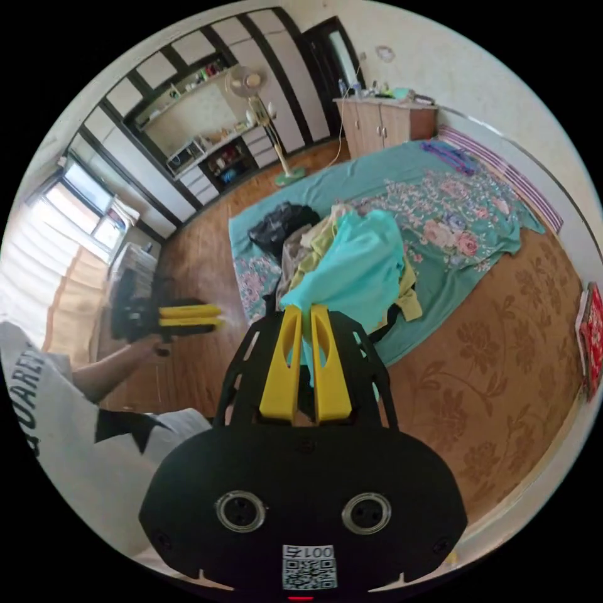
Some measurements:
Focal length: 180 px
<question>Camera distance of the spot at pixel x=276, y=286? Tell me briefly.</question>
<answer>The depth is 0.80 metres.</answer>
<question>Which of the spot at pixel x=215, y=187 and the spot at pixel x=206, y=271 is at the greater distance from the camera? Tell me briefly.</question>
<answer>That's the spot at pixel x=215, y=187.</answer>
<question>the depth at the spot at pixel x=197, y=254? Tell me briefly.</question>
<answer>It's about 2.29 metres away.</answer>
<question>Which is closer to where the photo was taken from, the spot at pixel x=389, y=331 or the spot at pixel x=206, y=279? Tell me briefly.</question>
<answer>It's the spot at pixel x=389, y=331.</answer>
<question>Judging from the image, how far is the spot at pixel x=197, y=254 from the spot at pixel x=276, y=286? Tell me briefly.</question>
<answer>Somewhere around 2.19 metres.</answer>
